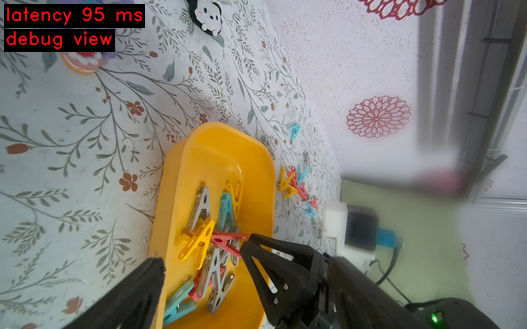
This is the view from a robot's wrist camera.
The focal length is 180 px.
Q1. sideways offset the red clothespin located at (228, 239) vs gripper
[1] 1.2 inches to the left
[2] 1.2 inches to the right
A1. 1

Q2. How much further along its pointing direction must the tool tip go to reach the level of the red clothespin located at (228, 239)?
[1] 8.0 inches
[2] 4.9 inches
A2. 2

